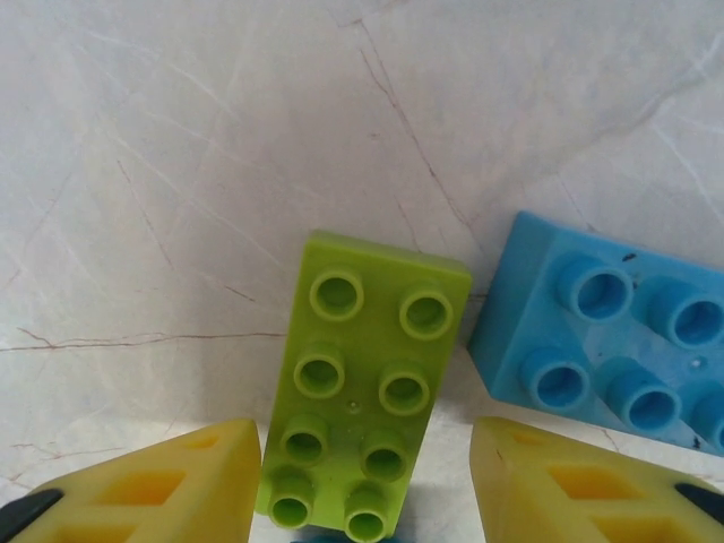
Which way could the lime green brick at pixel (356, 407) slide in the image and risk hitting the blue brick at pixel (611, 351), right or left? right
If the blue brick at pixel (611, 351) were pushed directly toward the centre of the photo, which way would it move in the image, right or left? left
